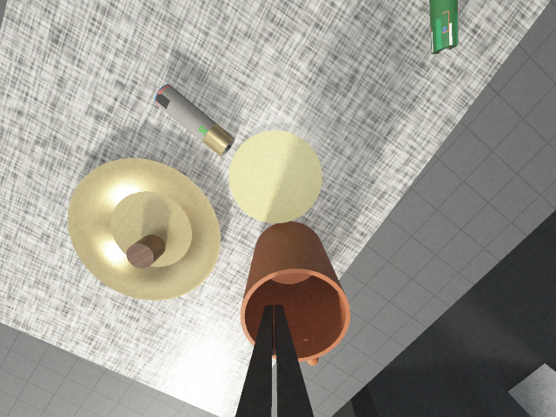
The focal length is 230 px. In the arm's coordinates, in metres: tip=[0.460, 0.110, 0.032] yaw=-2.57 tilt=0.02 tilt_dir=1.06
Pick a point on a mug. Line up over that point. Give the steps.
Mug: at (296, 292)
Spot straight below the gripper: (275, 253)
Gap right in the picture ≈ 0.022 m
Gap up in the picture ≈ -0.036 m
Picture right, in the arm's axes = (cos(yaw), sin(yaw)) = (cos(-2.57), sin(-2.57)) = (-0.841, -0.541)
Picture up, in the arm's axes = (-sin(yaw), cos(yaw)) = (0.541, -0.841)
Move = gap right × picture right + gap up × picture up = 0.022 × (-0.841, -0.541) + (-0.036) × (0.541, -0.841) = (-0.038, 0.018) m
Target = tip + move = (0.460, 0.110) + (-0.038, 0.018) = (0.422, 0.128) m
Length of the move = √((-0.038)² + 0.018²) = 0.042 m
Lined up before moving (within 0.02 m)? 0.042 ≥ 0.02, so no
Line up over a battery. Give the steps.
Battery: at (194, 119)
Spot straight below the gripper: (275, 253)
Gap right in the picture ≈ -0.067 m
Gap up in the picture ≈ 0.132 m
Picture right, in the arm's axes = (cos(yaw), sin(yaw)) = (cos(-2.57), sin(-2.57)) = (-0.841, -0.541)
Picture up, in the arm's axes = (-sin(yaw), cos(yaw)) = (0.541, -0.841)
Move = gap right × picture right + gap up × picture up = -0.067 × (-0.841, -0.541) + 0.132 × (0.541, -0.841) = (0.128, -0.075) m
Target = tip + move = (0.460, 0.110) + (0.128, -0.075) = (0.588, 0.035) m
Length of the move = √(0.128² + (-0.075)²) = 0.148 m
Lined up before moving (within 0.02 m)? 0.148 ≥ 0.02, so no
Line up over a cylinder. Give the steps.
Cylinder: at (145, 251)
Spot straight below the gripper: (275, 253)
Gap right in the picture ≈ -0.122 m
Gap up in the picture ≈ 0.013 m
Picture right, in the arm's axes = (cos(yaw), sin(yaw)) = (cos(-2.57), sin(-2.57)) = (-0.841, -0.541)
Picture up, in the arm's axes = (-sin(yaw), cos(yaw)) = (0.541, -0.841)
Move = gap right × picture right + gap up × picture up = -0.122 × (-0.841, -0.541) + 0.013 × (0.541, -0.841) = (0.110, 0.055) m
Target = tip + move = (0.460, 0.110) + (0.110, 0.055) = (0.570, 0.165) m
Length of the move = √(0.110² + 0.055²) = 0.123 m
Lined up before moving (within 0.02 m)? 0.123 ≥ 0.02, so no
